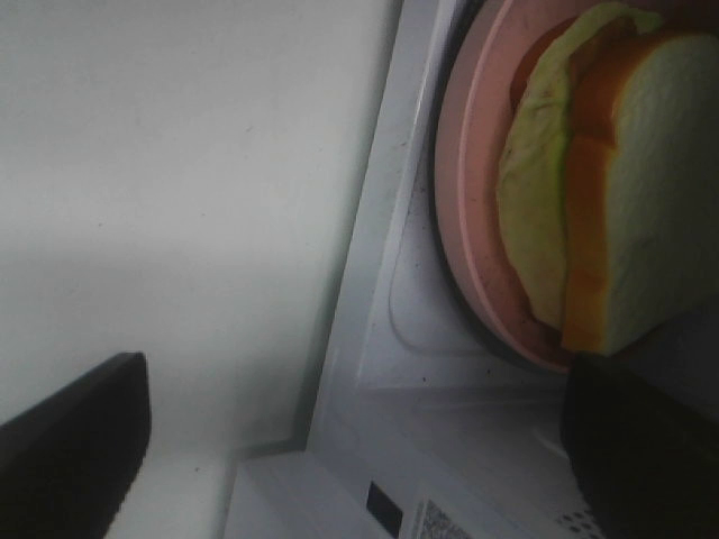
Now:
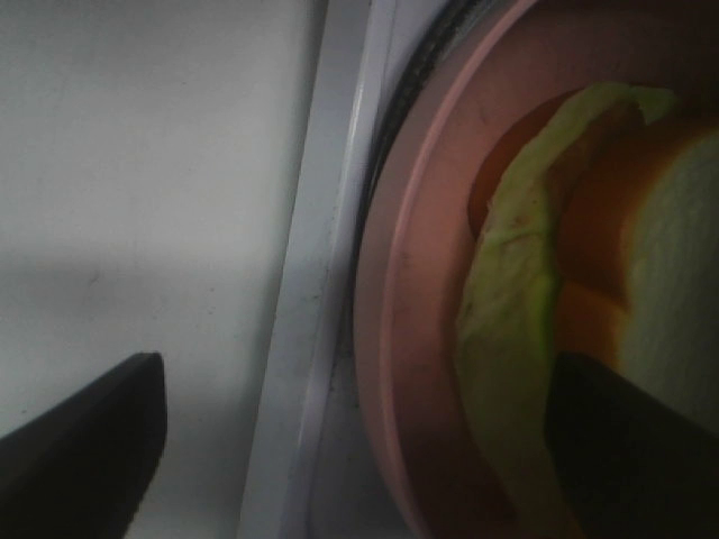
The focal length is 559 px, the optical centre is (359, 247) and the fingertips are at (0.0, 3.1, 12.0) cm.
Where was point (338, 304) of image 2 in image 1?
[418, 153]
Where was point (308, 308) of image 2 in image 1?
[396, 153]
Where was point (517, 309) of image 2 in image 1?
[541, 156]
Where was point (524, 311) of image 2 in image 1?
[545, 159]
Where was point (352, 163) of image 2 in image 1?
[435, 48]
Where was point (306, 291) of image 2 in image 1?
[395, 141]
